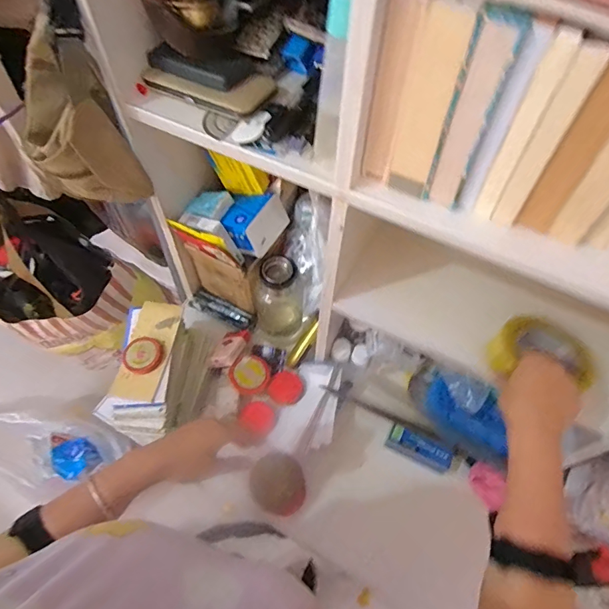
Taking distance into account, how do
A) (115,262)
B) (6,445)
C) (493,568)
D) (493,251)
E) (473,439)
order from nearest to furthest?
(493,568) → (493,251) → (473,439) → (115,262) → (6,445)

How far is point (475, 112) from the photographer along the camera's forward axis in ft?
1.207

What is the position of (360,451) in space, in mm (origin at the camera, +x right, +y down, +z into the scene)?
(97, 256, 768)

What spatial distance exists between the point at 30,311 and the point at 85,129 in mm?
410

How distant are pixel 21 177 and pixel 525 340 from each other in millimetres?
926

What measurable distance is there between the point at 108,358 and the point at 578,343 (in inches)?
32.81

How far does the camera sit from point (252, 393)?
2.600 feet

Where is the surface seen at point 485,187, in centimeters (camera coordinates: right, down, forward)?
(17.2, -11.1, 41.9)

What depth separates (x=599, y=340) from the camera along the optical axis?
0.594 meters

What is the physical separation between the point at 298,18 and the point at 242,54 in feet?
0.270

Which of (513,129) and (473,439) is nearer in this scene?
(513,129)

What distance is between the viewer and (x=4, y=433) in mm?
1176

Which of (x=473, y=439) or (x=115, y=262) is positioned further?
(x=115, y=262)

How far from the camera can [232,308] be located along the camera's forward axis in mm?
869

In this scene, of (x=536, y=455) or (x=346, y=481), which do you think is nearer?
(x=536, y=455)

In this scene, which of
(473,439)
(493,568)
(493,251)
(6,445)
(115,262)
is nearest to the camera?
(493,568)

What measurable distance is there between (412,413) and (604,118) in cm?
56.3

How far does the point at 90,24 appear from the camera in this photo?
1.534 feet

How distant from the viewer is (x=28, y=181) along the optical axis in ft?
2.702

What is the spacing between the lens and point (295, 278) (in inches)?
28.45

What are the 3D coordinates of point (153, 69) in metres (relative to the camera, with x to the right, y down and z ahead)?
(-0.182, -0.283, 0.529)

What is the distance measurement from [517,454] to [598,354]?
260 millimetres

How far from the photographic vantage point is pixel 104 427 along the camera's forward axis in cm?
121.3
